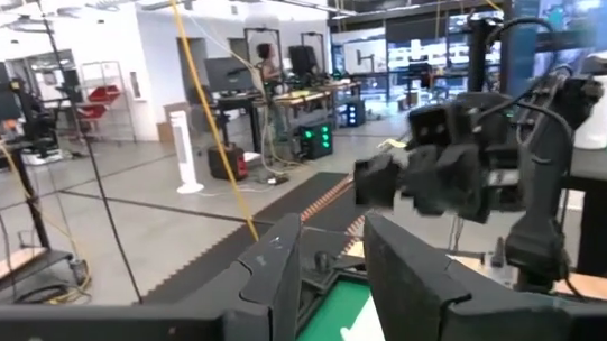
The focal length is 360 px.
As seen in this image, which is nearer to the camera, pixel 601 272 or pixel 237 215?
pixel 601 272

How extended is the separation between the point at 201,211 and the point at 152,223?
44.7cm

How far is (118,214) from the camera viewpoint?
356.5 centimetres

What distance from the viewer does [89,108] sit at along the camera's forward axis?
6032mm

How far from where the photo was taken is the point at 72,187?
14.643ft

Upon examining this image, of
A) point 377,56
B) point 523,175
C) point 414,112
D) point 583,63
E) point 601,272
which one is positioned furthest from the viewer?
point 377,56

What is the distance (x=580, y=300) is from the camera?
629 mm

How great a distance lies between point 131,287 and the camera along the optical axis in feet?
7.688

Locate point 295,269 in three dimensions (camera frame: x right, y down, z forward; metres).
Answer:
(-0.002, 0.023, 0.083)

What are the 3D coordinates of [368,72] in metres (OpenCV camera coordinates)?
(1.024, -1.551, 5.728)

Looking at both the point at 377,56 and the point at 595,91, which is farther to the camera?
the point at 377,56

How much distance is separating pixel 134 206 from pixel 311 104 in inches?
112.73

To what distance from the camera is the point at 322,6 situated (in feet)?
17.933

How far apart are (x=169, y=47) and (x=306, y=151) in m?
3.279

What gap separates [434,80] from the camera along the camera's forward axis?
5493 mm

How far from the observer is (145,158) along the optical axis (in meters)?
5.552

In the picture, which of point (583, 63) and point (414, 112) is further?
point (583, 63)

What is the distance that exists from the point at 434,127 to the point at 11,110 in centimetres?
270.5

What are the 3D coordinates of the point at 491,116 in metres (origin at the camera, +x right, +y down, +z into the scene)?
(0.200, -0.058, 0.384)

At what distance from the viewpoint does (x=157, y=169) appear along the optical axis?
4.975 m

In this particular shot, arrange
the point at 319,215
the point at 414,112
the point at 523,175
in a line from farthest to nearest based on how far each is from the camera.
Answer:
1. the point at 319,215
2. the point at 414,112
3. the point at 523,175

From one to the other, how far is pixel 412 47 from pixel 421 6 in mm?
590

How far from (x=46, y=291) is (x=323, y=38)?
485.9 centimetres
